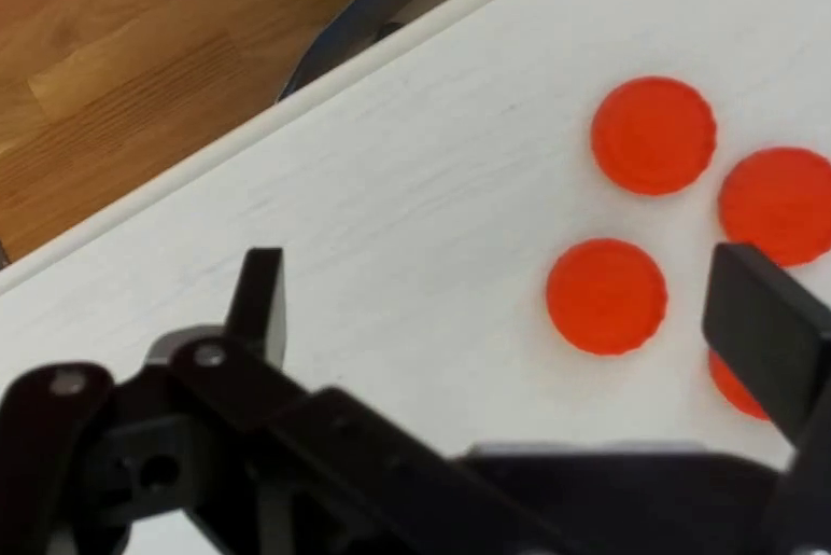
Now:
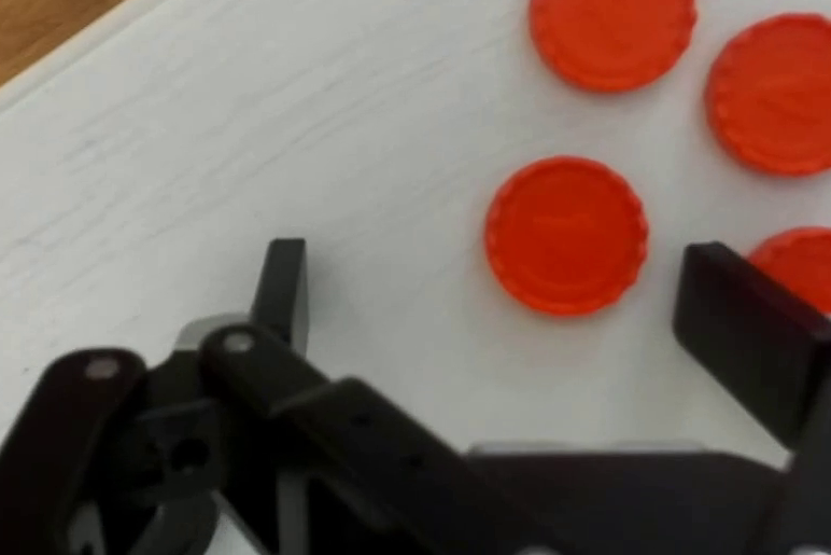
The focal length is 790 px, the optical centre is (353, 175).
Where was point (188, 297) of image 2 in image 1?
[324, 320]
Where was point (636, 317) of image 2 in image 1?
[657, 358]
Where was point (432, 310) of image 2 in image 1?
[502, 343]
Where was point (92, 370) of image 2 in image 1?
on the gripper
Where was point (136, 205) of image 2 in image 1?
[290, 250]
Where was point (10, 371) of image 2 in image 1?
hidden
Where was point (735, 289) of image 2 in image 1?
on the gripper
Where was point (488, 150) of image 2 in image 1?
[552, 229]
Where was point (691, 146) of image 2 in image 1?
[705, 237]
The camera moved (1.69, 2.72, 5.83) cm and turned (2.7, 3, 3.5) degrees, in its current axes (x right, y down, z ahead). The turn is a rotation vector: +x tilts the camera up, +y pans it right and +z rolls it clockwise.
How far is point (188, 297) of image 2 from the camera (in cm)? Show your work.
In image 1: (324, 320)
Lens distortion: small
Without the rotation = (324, 320) rotated by (-2.7, -3, -3.5) degrees = (292, 362)
Shift in x = 292 - 188 = 104 px
Pixels from centre = 292 - 353 = -61 px
Depth = (focal length * move right - pixels from centre * move ahead) / shift = (790 * 1.69 - (-61) * 5.83) / 104 = (1335.1 - (-355.63)) / 104 = 1690.73 / 104 = 16.3 cm
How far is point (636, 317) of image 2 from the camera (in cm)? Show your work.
In image 1: (657, 358)
Lens distortion: small
Without the rotation = (657, 358) rotated by (-2.7, -3, -3.5) degrees = (625, 376)
Shift in y = 376 - 317 = 59 px
Pixels from centre = 376 - 175 = 201 px
Depth = (focal length * move down - pixels from centre * move ahead) / shift = (790 * 2.72 - 201 * 5.83) / 59 = (2148.8 - 1171.83) / 59 = 976.97 / 59 = 16.6 cm
